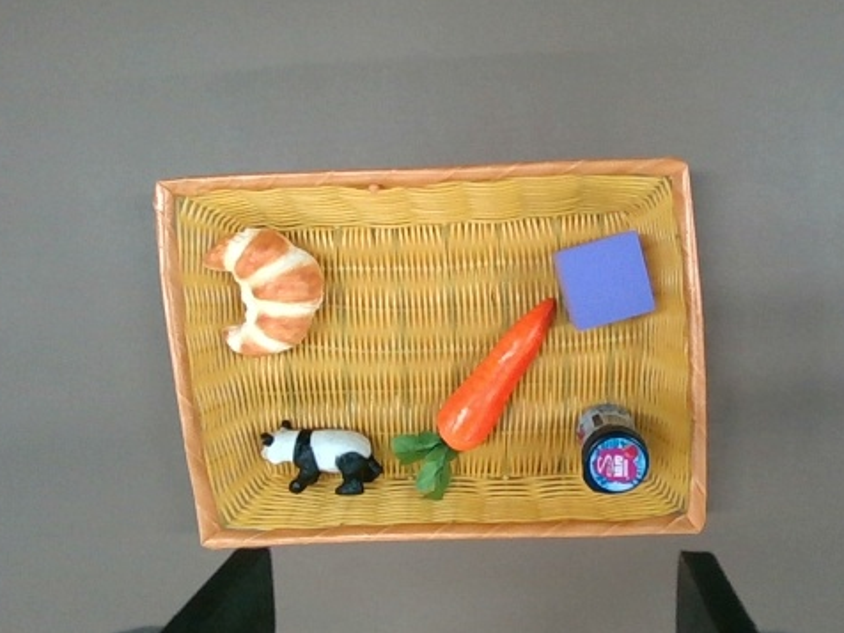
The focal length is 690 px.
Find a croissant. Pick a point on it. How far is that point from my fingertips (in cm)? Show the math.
Where the fingertips would meet: pixel (475, 591), depth ≈ 16.4 cm
Croissant: pixel (277, 275), depth ≈ 51.8 cm
Ahead = object depth - fingertip depth = 51.8 - 16.4 = 35.4 cm
Right of the fingertips ≈ -17.1 cm
Down from the fingertips ≈ -10.5 cm
Straight-line distance = √(ahead² + right² + down²) = √(35.4² + (-17.1)² + (-10.5)²) = 40.7 cm
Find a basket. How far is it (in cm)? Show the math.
Location: (435, 254)
Edges: (174, 365), (701, 343)
Size in pixels = √((701 - 174)² + (365 - 343)²) = 527 px
Physical size ≈ 39.6 cm
Distance from the camera = focal length · physical size / size in pixels = 690 · 39.6 / 527 = 51.8 cm
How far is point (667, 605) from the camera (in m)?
0.605
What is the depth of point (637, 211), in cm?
54.5
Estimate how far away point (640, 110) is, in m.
0.555
